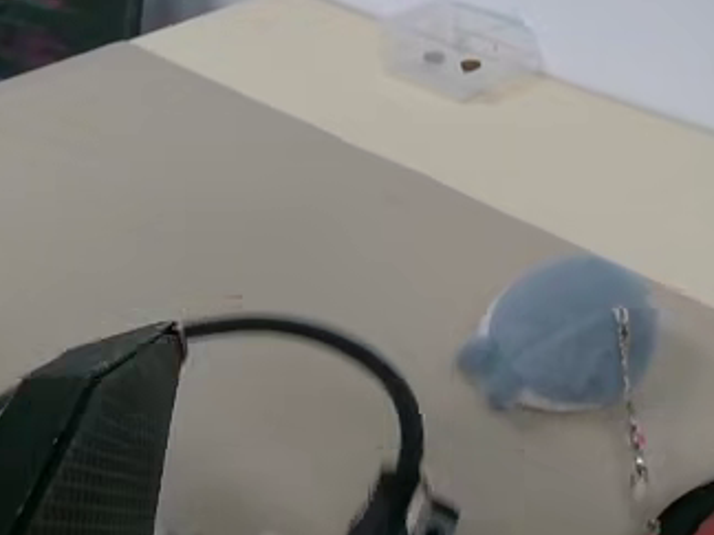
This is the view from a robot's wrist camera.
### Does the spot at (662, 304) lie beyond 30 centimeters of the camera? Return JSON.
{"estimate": true}

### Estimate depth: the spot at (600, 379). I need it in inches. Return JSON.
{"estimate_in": 17.9}

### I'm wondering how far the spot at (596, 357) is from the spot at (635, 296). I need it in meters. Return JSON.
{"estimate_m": 0.044}

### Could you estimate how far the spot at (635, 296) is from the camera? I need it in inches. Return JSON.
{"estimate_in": 18.6}

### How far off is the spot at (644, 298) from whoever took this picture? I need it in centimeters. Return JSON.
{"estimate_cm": 47.3}

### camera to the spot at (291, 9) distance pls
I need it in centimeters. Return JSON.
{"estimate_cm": 93.9}

